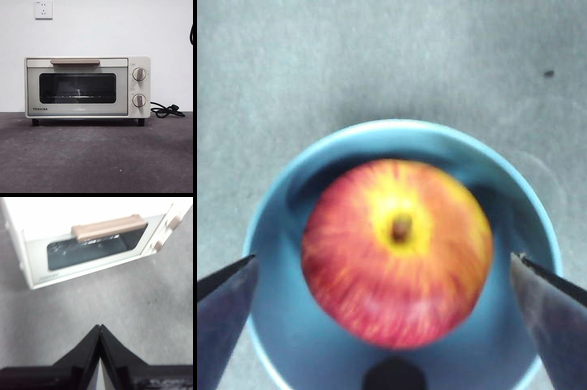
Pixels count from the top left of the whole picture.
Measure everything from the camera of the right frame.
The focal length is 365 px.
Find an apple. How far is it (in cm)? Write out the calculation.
Pixel: (398, 252)
Edges: (352, 333), (441, 170)
Size in the image = √((441 - 352)² + (333 - 170)²) = 186 px
True size ≈ 6.9 cm
Distance from the camera = focal length · true size / size in the image = 365 · 6.9 / 186 = 13.5 cm
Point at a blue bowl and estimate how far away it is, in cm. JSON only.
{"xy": [285, 219], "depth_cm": 15.9}
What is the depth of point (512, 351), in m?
0.109
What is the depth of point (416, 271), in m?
0.129
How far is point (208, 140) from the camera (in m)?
0.207
